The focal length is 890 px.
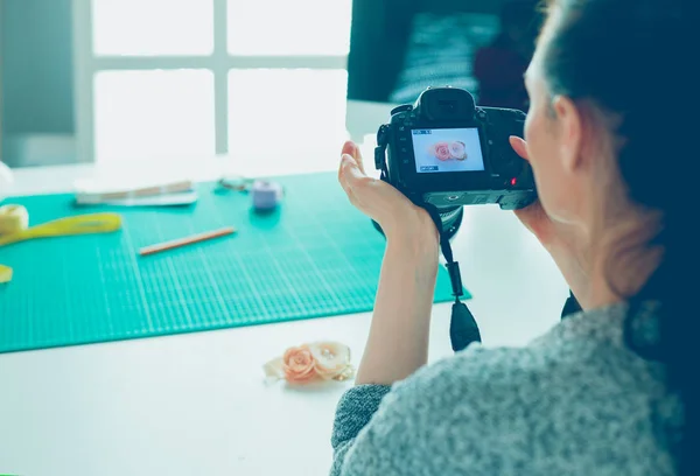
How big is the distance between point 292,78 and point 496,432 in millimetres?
2711

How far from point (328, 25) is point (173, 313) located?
211cm

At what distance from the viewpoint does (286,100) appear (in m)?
3.20

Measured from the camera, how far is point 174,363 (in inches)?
41.3

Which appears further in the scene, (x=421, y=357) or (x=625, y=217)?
(x=421, y=357)

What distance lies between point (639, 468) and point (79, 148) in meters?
2.29

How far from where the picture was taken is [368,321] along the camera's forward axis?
1.17 metres

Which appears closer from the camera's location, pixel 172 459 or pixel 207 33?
pixel 172 459

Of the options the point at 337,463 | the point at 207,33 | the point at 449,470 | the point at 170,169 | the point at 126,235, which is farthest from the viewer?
the point at 207,33

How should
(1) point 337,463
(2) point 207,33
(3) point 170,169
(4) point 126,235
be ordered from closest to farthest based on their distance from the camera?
(1) point 337,463 < (4) point 126,235 < (3) point 170,169 < (2) point 207,33

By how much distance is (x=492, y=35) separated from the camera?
1.53 meters

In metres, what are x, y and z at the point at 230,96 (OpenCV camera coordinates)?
(-0.40, -0.48, 2.99)

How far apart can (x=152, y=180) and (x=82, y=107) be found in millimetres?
972

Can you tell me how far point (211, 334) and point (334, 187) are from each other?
0.61 metres

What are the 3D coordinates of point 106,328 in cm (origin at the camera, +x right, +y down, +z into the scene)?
(-30, 11, 111)

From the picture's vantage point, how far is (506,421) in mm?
557

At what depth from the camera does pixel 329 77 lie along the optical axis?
3.22 m

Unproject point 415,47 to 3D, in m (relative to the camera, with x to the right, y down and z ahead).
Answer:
(0.11, -0.33, 1.54)

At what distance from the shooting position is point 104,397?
3.21ft

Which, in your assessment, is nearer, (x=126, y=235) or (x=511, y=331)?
(x=511, y=331)

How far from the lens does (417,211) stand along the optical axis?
0.91 metres

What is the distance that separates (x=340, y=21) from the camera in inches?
121

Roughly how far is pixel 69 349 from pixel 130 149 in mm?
2005
